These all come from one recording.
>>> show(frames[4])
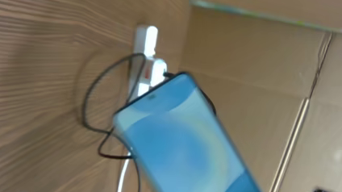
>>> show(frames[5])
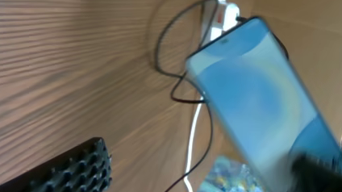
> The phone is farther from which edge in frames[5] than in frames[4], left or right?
left
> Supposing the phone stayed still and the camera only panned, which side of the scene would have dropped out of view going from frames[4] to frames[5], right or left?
right
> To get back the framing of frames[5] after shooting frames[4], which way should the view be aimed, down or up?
down
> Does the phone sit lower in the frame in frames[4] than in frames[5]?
yes
